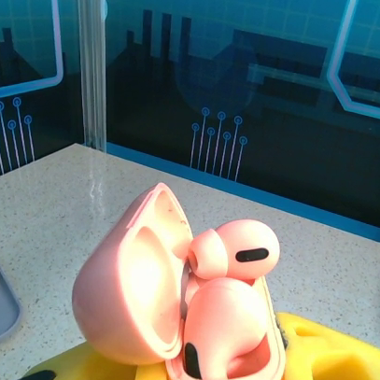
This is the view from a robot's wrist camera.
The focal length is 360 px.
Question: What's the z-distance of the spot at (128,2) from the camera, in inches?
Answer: approximately 29.4 inches

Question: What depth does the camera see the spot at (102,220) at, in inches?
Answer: approximately 24.1 inches

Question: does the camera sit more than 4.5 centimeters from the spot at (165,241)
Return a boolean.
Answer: true

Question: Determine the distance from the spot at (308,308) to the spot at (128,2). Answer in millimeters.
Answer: approximately 664 millimeters

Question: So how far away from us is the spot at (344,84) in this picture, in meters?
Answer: approximately 0.622 meters

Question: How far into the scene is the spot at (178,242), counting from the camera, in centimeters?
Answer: approximately 8.8 centimeters

